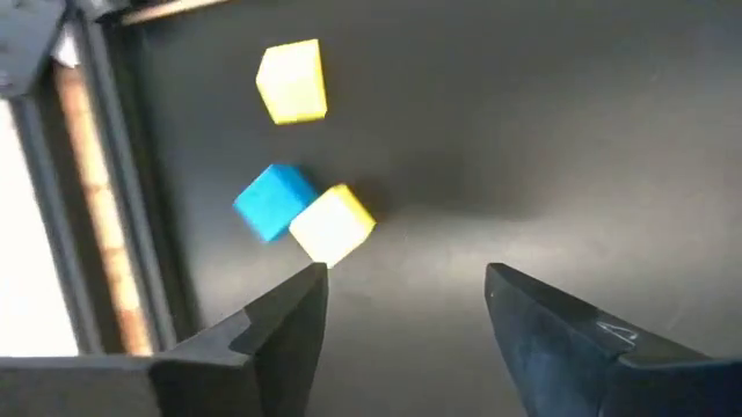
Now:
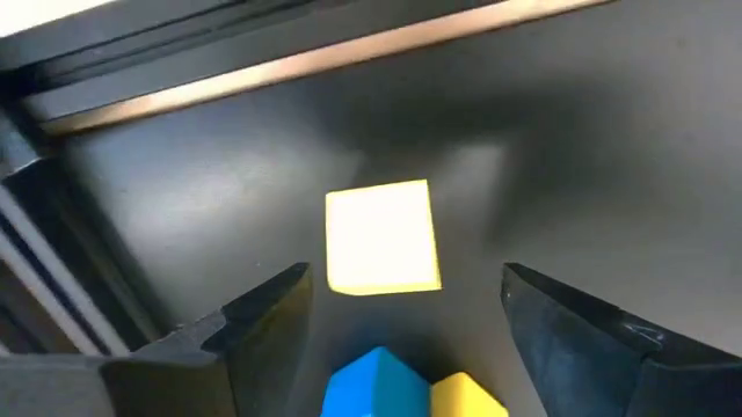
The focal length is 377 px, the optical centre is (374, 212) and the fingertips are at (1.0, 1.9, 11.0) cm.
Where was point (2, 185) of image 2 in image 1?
[96, 23]
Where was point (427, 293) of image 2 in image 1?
[315, 121]
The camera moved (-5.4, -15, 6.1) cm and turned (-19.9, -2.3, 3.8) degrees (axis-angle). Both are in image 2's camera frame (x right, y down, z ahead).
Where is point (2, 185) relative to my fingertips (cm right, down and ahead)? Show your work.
Match in image 1: (96, 23)
Lens distortion: small
Without the rotation = (96, 23) rotated by (19.9, 2.3, -3.8) degrees = (27, -147)
Shift in y = -147 - 185 = -332 px
Pixels from centre = -147 - 212 = -359 px
Depth = (focal length * move down - pixels from centre * move ahead) / shift = (377 * (-15) - (-359) * 6.1) / (-332) = (-5655 - (-2189.9)) / (-332) = -3465.1 / (-332) = 10.4 cm
Right of the camera = (x - centre x) * depth / focal length = (2 - 374) * 10.4 / 377 = -10.3 cm
Down from the camera = (y - centre y) * depth / focal length = (185 - 212) * 10.4 / 377 = -0.7 cm
Offset = (right, down, depth) - fingertips = (-10.3, -0.7, 10.4) - (1.0, 1.9, 11.0) = (-11.3, -2.6, -0.6) cm
Would closing now pinch that exact spot? no
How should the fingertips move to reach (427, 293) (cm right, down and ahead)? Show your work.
Match in image 1: (315, 121)
Lens distortion: small
Without the rotation = (315, 121) rotated by (19.9, 2.3, -3.8) degrees = (311, -31)
Shift in y = -31 - 293 = -324 px
Pixels from centre = -31 - 212 = -243 px
Depth = (focal length * move down - pixels from centre * move ahead) / shift = (377 * (-15) - (-243) * 6.1) / (-324) = (-5655 - (-1482.3)) / (-324) = -4172.7 / (-324) = 12.9 cm
Right of the camera = (x - centre x) * depth / focal length = (427 - 374) * 12.9 / 377 = 1.8 cm
Down from the camera = (y - centre y) * depth / focal length = (293 - 212) * 12.9 / 377 = 2.8 cm
Offset = (right, down, depth) - fingertips = (1.8, 2.8, 12.9) - (1.0, 1.9, 11.0) = (0.8, 0.9, 1.9) cm
Would closing now pinch that exact spot? no
